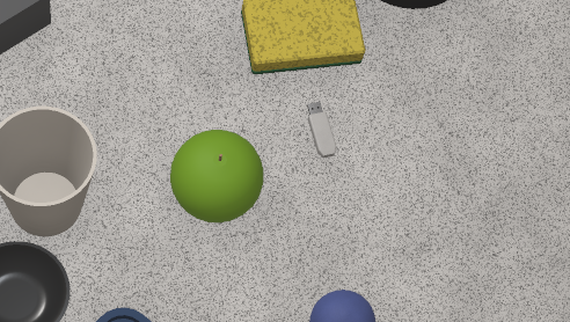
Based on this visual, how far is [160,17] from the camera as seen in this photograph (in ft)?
4.83

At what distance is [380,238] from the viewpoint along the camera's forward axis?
4.636ft

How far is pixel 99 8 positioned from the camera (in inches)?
57.88

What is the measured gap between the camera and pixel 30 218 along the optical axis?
4.325 ft

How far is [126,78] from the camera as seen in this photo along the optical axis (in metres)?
1.45

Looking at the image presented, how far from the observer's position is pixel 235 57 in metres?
1.47

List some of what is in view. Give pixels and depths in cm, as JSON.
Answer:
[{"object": "cup", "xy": [42, 167], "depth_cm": 139.0}, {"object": "sponge", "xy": [302, 31], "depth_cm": 145.5}]

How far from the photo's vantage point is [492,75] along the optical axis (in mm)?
1488

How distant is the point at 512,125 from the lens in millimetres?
1470
